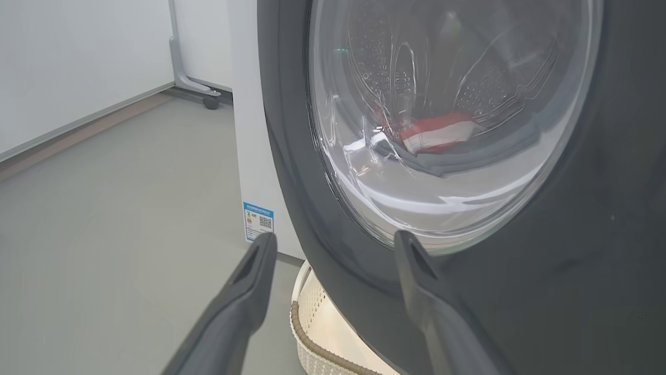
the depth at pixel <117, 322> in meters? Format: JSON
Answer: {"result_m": 0.432}
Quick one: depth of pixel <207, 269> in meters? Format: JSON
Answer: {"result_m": 0.520}
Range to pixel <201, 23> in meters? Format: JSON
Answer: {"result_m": 0.835}
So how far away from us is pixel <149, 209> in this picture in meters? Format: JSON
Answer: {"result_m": 0.598}
